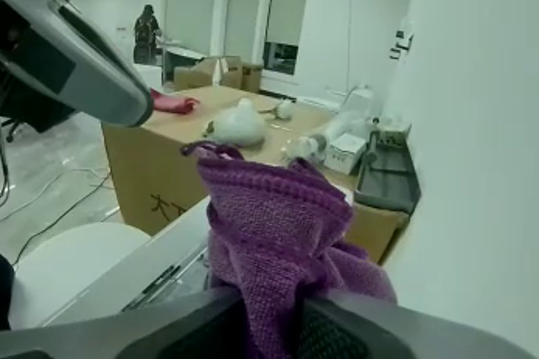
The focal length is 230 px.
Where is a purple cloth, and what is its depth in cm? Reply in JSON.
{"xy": [280, 223], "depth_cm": 9.6}
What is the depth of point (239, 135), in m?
0.503
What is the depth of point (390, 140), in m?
0.594
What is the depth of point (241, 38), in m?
3.987
